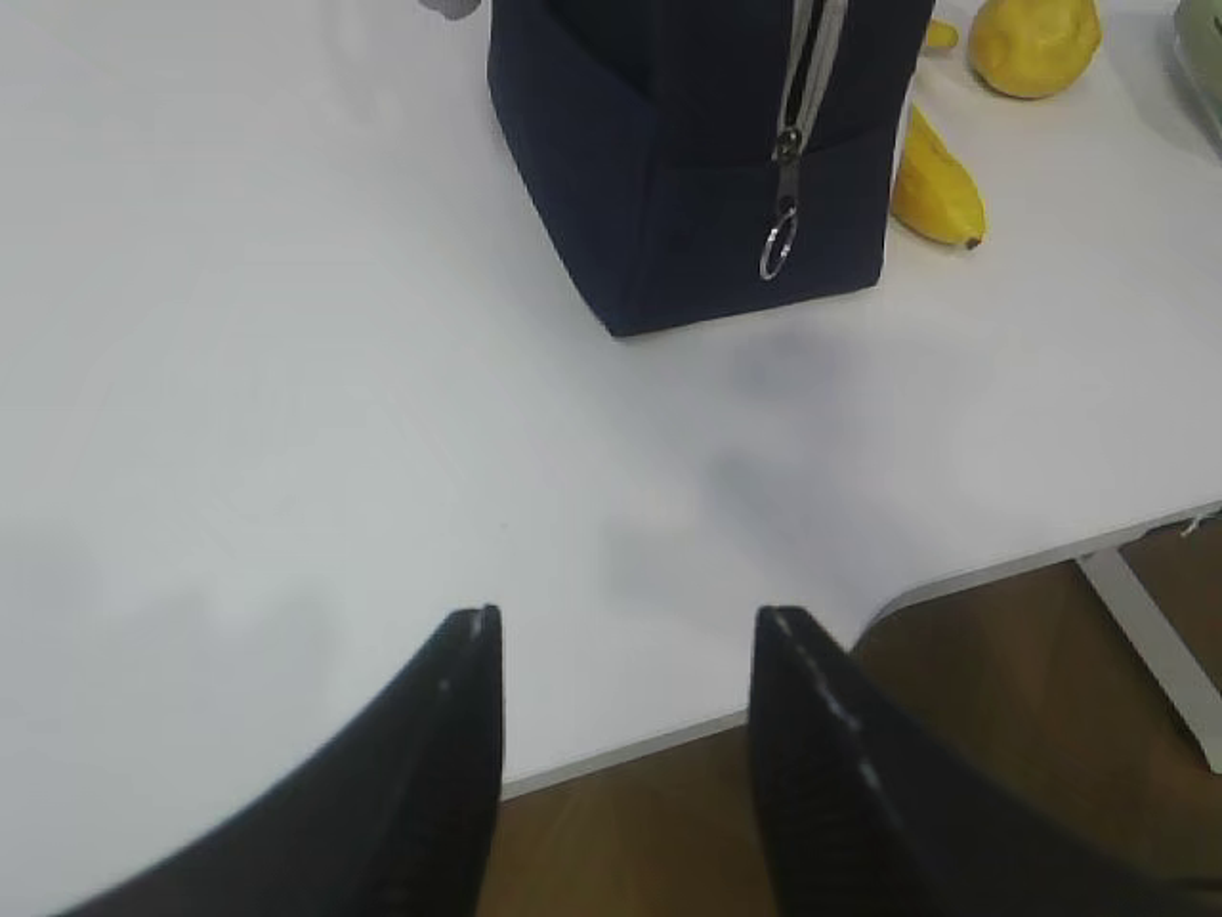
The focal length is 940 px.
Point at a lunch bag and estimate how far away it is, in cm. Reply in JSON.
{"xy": [701, 144], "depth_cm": 36.1}
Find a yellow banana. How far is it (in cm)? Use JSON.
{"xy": [944, 37], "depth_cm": 56.2}
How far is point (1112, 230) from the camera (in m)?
0.503
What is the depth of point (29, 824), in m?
0.294
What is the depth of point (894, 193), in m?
0.481
